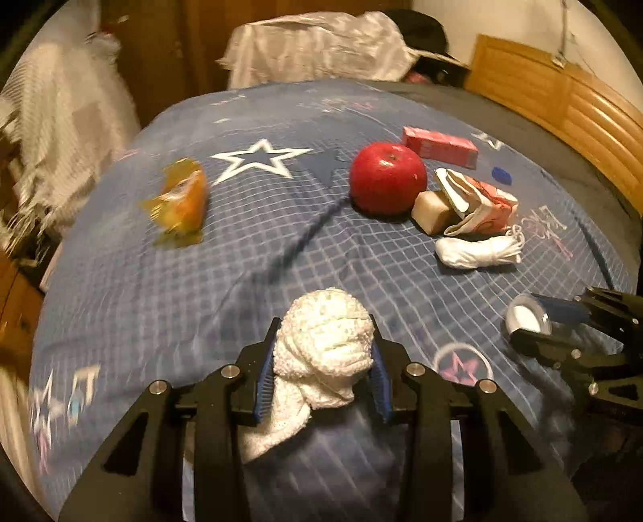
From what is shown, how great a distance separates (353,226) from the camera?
0.687 feet

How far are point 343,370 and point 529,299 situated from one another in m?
0.150

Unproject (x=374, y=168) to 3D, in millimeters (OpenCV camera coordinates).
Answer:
(44, -86, 198)

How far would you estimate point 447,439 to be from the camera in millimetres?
45

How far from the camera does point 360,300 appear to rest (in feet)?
0.511

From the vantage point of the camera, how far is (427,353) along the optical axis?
0.430ft

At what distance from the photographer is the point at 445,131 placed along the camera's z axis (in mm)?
445

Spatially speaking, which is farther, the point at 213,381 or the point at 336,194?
the point at 336,194

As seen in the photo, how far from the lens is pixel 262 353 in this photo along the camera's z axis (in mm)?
85

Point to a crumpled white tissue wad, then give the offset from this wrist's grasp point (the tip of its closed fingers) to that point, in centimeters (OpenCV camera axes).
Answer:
[326, 341], offset (0.1, -1.0, -5.0)

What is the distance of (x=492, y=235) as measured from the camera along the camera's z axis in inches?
7.51

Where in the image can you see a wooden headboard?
(563,100)

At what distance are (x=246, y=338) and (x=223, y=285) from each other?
0.047 metres

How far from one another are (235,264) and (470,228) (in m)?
0.190

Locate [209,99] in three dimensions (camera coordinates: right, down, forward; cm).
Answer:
(-41.5, -61.2, 67.5)

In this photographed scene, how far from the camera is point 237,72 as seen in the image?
92.1 cm

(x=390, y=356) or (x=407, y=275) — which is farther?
(x=407, y=275)

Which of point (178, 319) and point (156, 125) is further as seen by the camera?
point (156, 125)

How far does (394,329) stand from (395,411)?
87 mm

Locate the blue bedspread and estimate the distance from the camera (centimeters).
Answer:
(201,289), 16.0 centimeters
